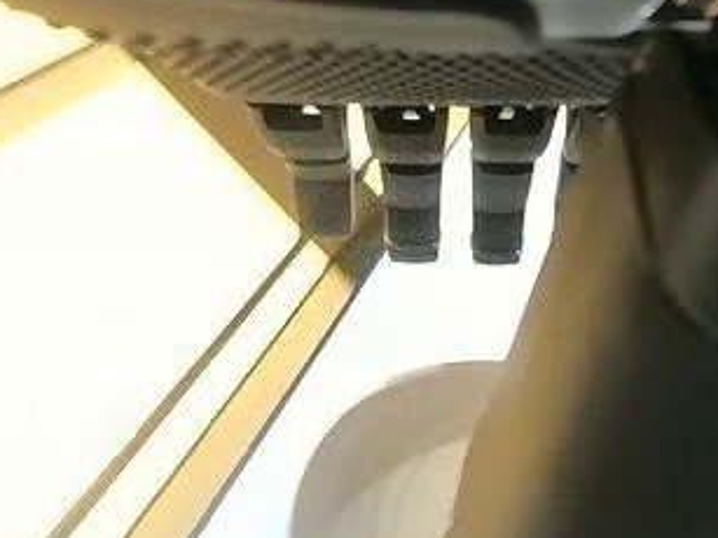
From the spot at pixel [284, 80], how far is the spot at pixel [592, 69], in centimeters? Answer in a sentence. That's roughly 4 cm.
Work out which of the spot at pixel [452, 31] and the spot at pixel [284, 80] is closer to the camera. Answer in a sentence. The spot at pixel [452, 31] is closer.
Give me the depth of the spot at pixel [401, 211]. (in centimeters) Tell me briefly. Roughly 16 cm from the viewpoint.
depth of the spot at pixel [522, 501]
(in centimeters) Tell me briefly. Around 7 cm.
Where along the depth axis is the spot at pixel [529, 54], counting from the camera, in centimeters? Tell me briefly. 7 cm.
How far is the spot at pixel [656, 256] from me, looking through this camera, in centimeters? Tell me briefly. Approximately 5 cm.
